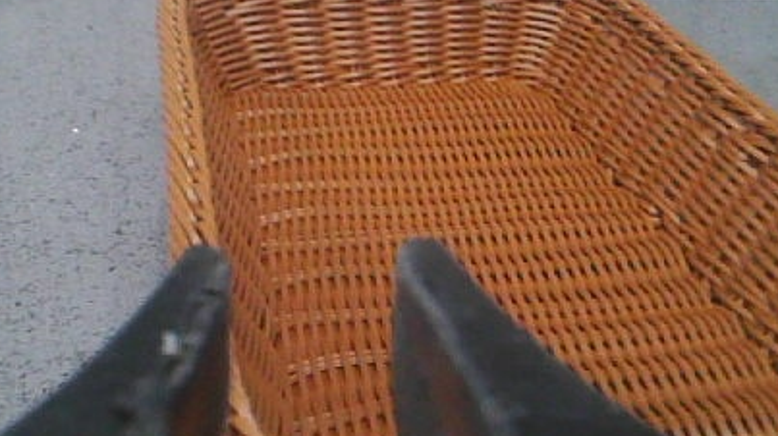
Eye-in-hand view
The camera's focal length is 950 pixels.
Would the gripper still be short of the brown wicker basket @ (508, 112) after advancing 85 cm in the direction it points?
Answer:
Nope.
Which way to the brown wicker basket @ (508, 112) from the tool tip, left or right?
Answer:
Right!
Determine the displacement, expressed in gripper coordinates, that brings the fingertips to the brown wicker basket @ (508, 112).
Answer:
10.7 cm to the right, 11.3 cm down and 35.3 cm forward.
